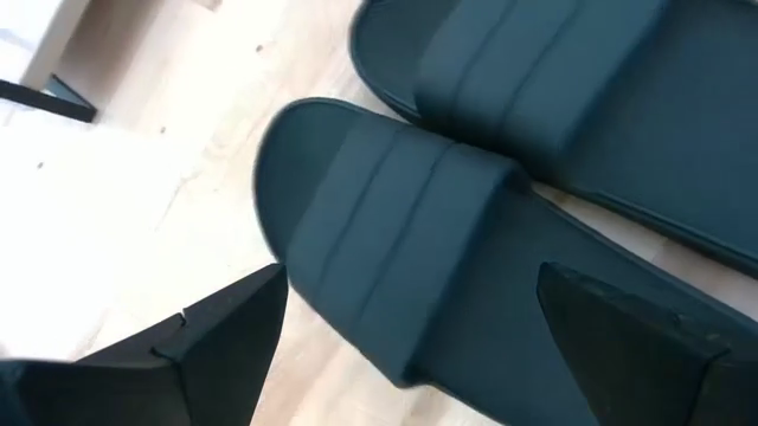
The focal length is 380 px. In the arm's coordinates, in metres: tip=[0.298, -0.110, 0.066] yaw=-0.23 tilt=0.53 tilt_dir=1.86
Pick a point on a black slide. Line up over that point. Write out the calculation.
Black slide: at (598, 88)
Going straight down, the gripper lands at: (429, 279)
Error right in the image ~ 0.054 m
Error up in the image ~ 0.059 m
Image right, in the arm's axes = (cos(yaw), sin(yaw)) = (cos(-0.23), sin(-0.23)) = (0.974, -0.228)
Image up, in the arm's axes = (-sin(yaw), cos(yaw)) = (0.228, 0.974)
Move = error right * image right + error up * image up = 0.054 * (0.974, -0.228) + 0.059 * (0.228, 0.974) = (0.066, 0.045) m
Goal = tip + move = (0.298, -0.110) + (0.066, 0.045) = (0.364, -0.065) m
Distance to move = sqrt(0.066**2 + 0.045**2) = 0.080 m
Already lined up (within 0.02 m)? 0.080 >= 0.02, so no
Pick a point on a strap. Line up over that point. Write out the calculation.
Strap: at (385, 237)
Going straight down, the gripper lands at: (429, 279)
Error right in the image ~ -0.017 m
Error up in the image ~ 0.015 m
Image right, in the arm's axes = (cos(yaw), sin(yaw)) = (cos(-0.23), sin(-0.23)) = (0.974, -0.228)
Image up, in the arm's axes = (-sin(yaw), cos(yaw)) = (0.228, 0.974)
Move = error right * image right + error up * image up = -0.017 * (0.974, -0.228) + 0.015 * (0.228, 0.974) = (-0.013, 0.018) m
Goal = tip + move = (0.298, -0.110) + (-0.013, 0.018) = (0.285, -0.092) m
Distance to move = sqrt((-0.013)**2 + 0.018**2) = 0.022 m
Already lined up (within 0.02 m)? 0.022 >= 0.02, so no
